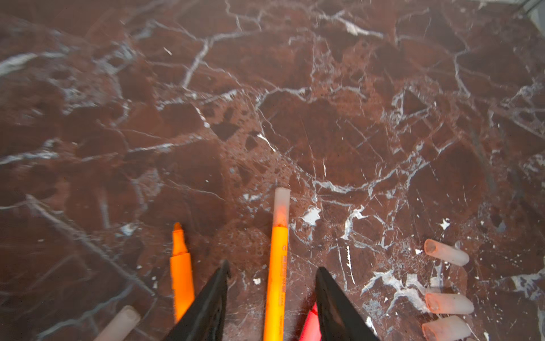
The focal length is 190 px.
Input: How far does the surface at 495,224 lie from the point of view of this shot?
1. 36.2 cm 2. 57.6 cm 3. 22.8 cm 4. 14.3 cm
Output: 3.
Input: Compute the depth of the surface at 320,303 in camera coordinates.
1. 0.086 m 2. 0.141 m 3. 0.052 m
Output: 1.
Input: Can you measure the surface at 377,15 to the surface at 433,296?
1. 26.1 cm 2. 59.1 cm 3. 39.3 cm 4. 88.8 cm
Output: 3.
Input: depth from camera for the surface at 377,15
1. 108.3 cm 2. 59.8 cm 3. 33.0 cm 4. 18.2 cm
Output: 3.
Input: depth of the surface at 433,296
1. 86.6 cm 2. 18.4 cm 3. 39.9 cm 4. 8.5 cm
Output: 2.
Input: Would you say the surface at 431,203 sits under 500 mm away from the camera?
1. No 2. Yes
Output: 2.
